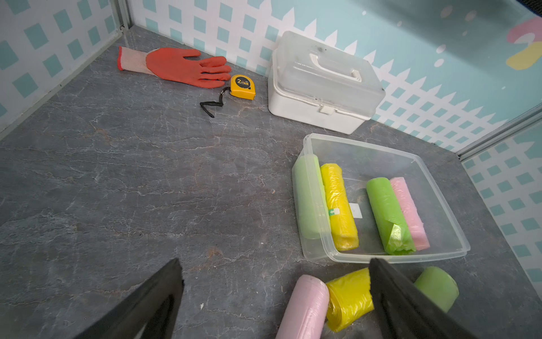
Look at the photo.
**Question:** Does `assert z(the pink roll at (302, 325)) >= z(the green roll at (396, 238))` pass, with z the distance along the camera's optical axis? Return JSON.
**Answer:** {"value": "no"}

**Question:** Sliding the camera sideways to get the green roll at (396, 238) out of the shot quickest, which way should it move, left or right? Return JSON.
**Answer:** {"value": "left"}

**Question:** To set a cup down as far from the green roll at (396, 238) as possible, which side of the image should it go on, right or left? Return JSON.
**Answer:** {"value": "left"}

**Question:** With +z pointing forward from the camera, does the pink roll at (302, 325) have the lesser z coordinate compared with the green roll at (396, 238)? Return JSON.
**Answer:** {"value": "yes"}

